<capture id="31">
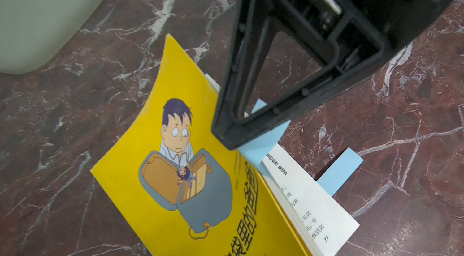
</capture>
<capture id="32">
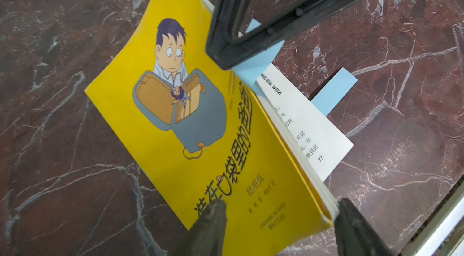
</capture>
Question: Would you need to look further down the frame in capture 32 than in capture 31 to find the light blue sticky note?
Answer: no

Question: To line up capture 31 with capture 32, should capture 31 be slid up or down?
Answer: up

